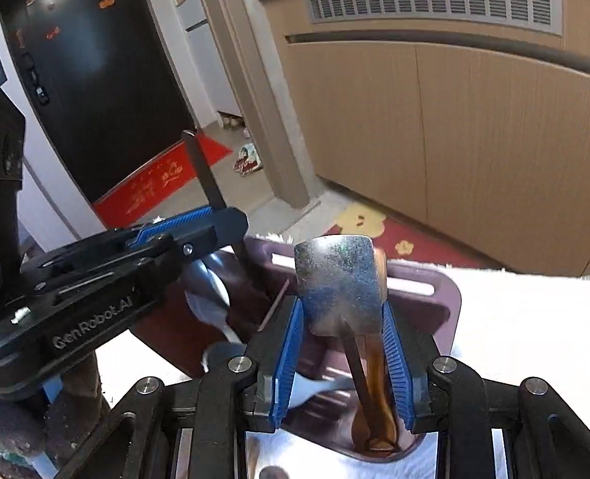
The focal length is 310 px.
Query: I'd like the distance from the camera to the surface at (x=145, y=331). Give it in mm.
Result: 179
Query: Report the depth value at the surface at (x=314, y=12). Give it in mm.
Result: 628
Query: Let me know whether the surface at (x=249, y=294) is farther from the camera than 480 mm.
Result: No.
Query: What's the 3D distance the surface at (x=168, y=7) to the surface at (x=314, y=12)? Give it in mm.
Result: 1649
